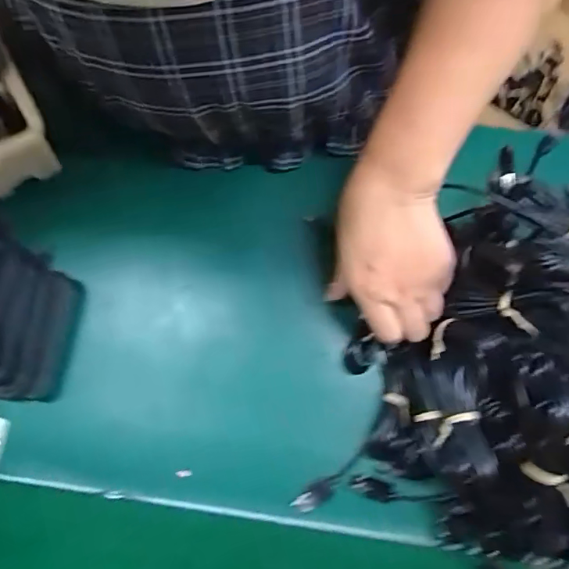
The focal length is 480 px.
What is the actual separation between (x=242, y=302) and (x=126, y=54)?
0.766 ft

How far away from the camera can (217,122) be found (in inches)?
13.47

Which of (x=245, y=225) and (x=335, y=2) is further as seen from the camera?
(x=245, y=225)

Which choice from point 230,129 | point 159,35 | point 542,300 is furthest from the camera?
point 230,129

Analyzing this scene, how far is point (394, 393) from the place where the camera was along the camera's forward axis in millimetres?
362

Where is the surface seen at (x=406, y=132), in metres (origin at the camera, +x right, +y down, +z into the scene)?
(0.070, -0.088, 0.279)

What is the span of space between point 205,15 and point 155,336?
28.1 centimetres

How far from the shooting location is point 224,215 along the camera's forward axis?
46.5 centimetres

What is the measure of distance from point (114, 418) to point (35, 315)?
110 millimetres

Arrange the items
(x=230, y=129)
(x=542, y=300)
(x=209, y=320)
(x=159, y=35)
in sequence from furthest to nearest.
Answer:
1. (x=209, y=320)
2. (x=230, y=129)
3. (x=542, y=300)
4. (x=159, y=35)

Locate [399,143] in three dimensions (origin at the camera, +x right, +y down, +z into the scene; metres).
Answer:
(0.067, -0.083, 0.282)

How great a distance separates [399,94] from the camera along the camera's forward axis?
279mm

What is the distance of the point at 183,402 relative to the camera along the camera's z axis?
17.01 inches

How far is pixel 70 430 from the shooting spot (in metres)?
0.397

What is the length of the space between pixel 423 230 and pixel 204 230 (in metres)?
0.232

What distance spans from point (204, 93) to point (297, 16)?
0.244ft

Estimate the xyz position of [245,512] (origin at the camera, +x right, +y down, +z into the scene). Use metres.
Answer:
(-0.031, 0.183, 0.387)

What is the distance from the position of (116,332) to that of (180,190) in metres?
0.148

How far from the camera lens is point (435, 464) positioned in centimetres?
32.3

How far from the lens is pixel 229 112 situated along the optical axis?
329mm

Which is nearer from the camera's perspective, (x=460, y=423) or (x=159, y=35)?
(x=159, y=35)

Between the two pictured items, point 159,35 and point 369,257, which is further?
point 369,257

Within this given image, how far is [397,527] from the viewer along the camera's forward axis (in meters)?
0.348
